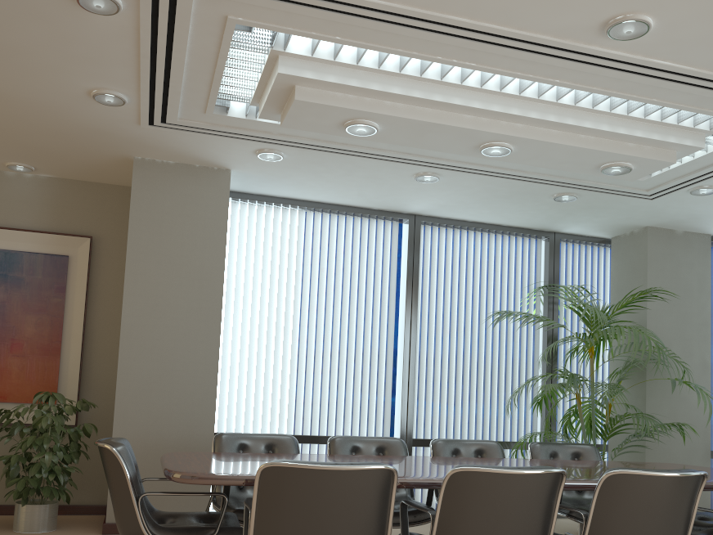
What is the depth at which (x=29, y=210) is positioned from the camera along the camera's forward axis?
6.63 metres

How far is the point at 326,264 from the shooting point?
718cm

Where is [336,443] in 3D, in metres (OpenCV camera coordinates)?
(-0.15, 1.34, 5.39)

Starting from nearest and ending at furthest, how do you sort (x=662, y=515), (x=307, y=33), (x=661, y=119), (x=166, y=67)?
1. (x=662, y=515)
2. (x=307, y=33)
3. (x=166, y=67)
4. (x=661, y=119)

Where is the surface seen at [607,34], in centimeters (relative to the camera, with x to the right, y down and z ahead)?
(126, -116, 373)

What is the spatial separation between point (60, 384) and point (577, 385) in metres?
4.60

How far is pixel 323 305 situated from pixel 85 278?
2213 millimetres

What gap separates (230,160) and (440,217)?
2404mm

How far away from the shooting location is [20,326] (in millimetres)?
6402

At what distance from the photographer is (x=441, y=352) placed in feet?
24.3

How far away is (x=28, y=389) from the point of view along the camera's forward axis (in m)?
6.33

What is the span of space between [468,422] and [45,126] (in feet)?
15.6

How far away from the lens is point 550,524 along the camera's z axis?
3.49 meters

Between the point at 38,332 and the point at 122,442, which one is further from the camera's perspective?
the point at 38,332

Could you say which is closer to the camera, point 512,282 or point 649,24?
point 649,24

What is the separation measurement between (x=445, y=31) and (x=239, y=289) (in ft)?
12.3

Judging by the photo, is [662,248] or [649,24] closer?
[649,24]

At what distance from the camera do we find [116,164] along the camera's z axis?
6290 mm

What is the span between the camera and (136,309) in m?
5.85

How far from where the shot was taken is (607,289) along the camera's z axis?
8.05m

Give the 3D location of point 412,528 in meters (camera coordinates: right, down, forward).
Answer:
(0.51, 2.36, 6.33)

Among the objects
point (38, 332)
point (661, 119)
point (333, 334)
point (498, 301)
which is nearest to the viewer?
point (661, 119)

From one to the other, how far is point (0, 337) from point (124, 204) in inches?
64.1
